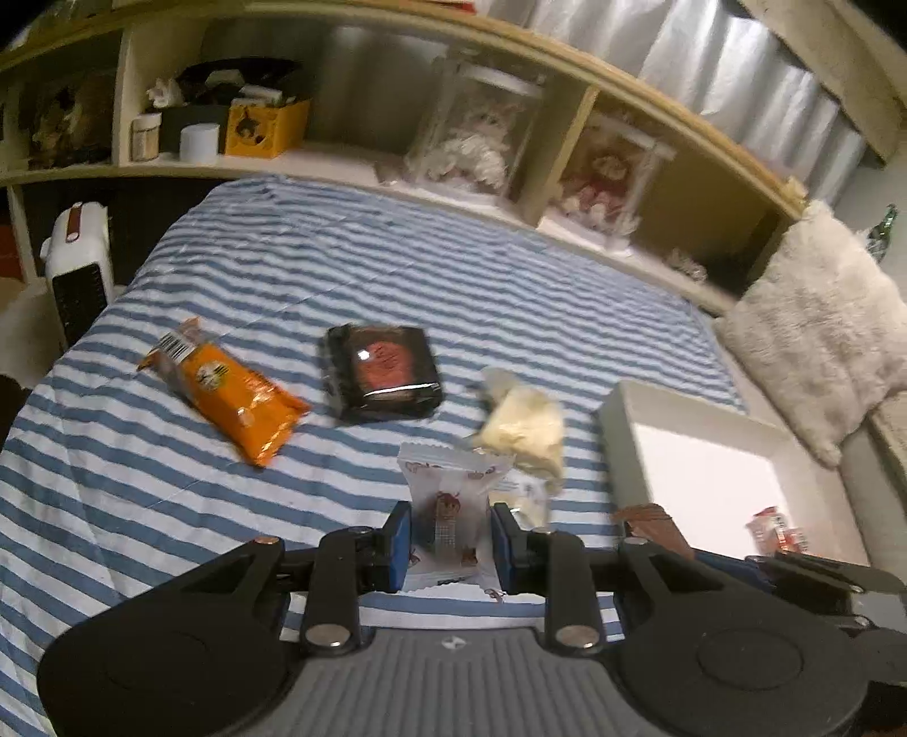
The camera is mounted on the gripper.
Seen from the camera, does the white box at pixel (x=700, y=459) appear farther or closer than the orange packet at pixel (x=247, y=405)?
Farther.
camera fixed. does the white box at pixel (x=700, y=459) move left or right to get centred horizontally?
Left.
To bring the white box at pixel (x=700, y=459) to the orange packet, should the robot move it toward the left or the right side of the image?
Left.
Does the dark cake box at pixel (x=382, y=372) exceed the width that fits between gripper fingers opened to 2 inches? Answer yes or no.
Yes.
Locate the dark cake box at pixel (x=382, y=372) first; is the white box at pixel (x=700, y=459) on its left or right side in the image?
Right.
